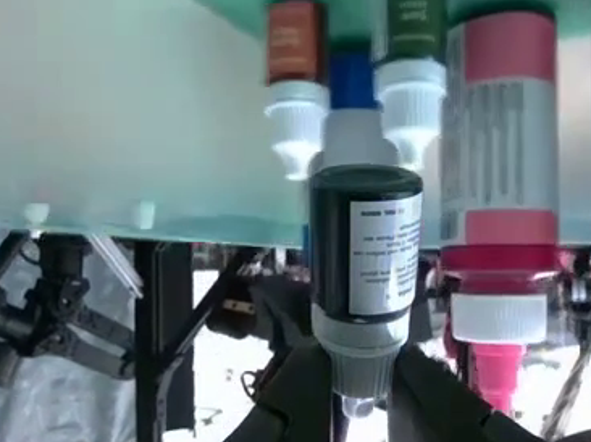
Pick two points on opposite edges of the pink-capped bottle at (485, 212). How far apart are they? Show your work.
Physical size: about 3.2 cm
Edge pixels: (443, 212), (556, 212)
Apparent size = 556 - 443 = 113 px
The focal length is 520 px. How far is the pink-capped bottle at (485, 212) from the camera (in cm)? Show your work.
Distance from the camera = focal length * physical size / apparent size = 520 * 3.2 / 113 = 14.7 cm
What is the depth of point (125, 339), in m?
1.00
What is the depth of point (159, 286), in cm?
79.2
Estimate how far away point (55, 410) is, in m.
2.15
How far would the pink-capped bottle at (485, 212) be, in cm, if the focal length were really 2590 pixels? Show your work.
Distance from the camera = focal length * physical size / apparent size = 2590 * 3.2 / 113 = 73.3 cm
